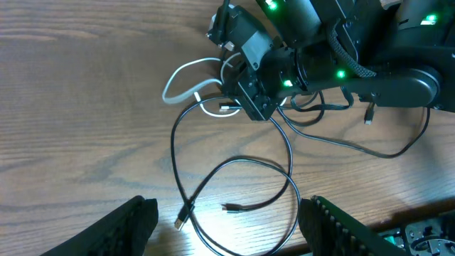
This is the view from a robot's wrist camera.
Prompt: what in-plane offset gets the end effector aligned with the USB plug at (183,215) in the wrist cam view
I need it in inches. A rough figure will do. Don't use digits.
Response: Left by three inches; down by eight inches.

Prompt: How much reach is still needed along the approach axis to get level with the USB plug at (183,215), in inches? A rough figure will do. Don't use digits.
Response: Seven inches.

